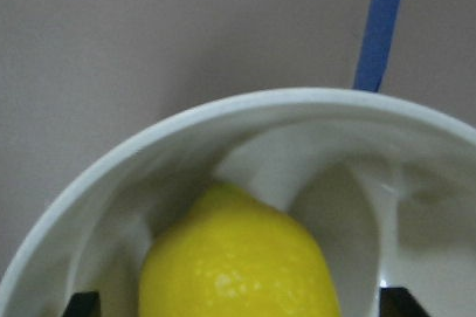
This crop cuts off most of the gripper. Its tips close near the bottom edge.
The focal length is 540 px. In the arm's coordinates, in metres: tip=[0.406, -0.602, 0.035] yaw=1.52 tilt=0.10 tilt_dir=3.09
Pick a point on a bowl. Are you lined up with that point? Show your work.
Bowl: pixel (411, 200)
Going straight down, the gripper lands at: (237, 310)
Offset right in the picture ≈ 0.063 m
Offset up in the picture ≈ 0.027 m
Picture right, in the arm's axes = (cos(yaw), sin(yaw)) = (cos(1.52), sin(1.52)) = (0.051, 0.999)
Picture up, in the arm's axes = (-sin(yaw), cos(yaw)) = (-0.999, 0.051)
Move = offset right × picture right + offset up × picture up = 0.063 × (0.051, 0.999) + 0.027 × (-0.999, 0.051) = (-0.024, 0.064) m
New position = tip + move = (0.406, -0.602) + (-0.024, 0.064) = (0.382, -0.538) m
Distance to move = √((-0.024)² + 0.064²) = 0.068 m
Lined up (within 0.02 m)? 0.068 ≥ 0.02, so no
